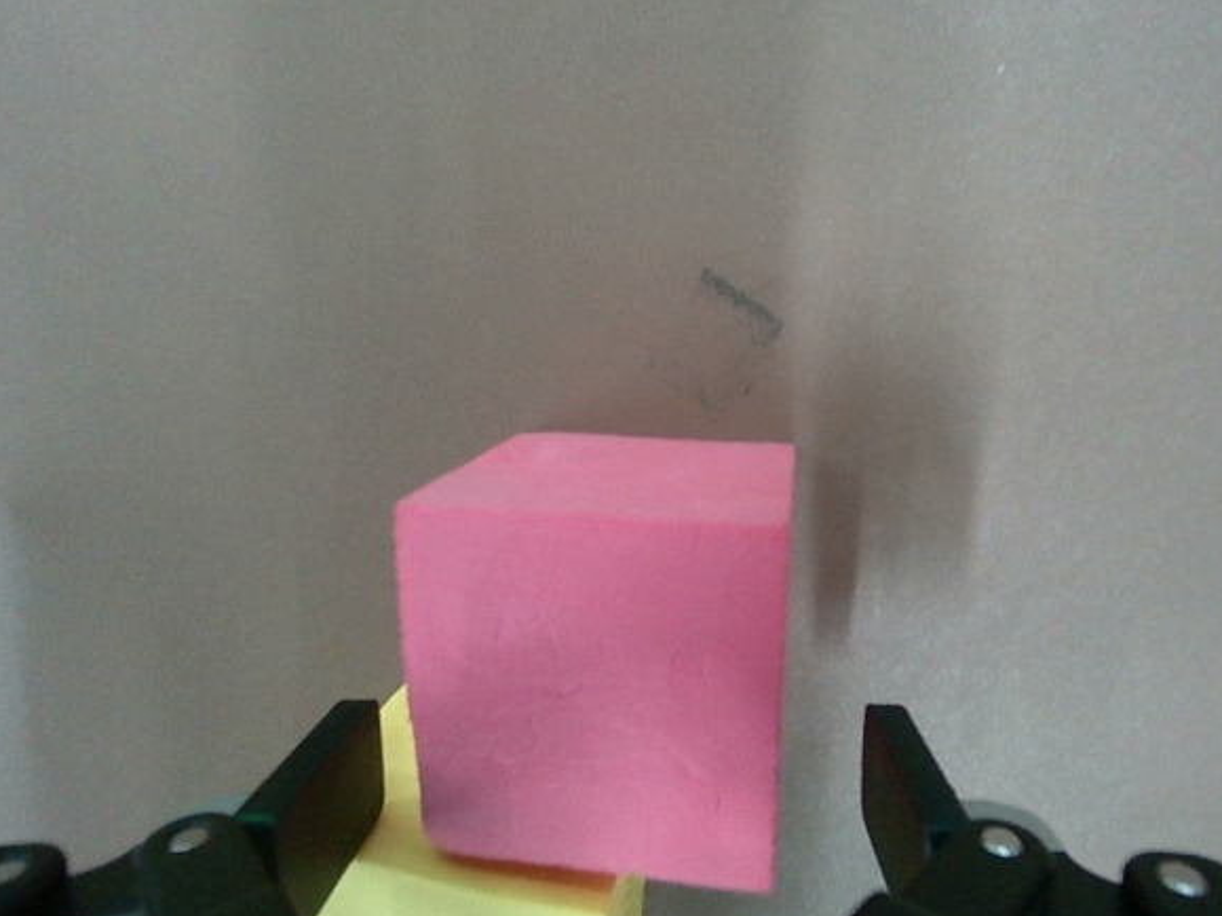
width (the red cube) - 6 centimetres
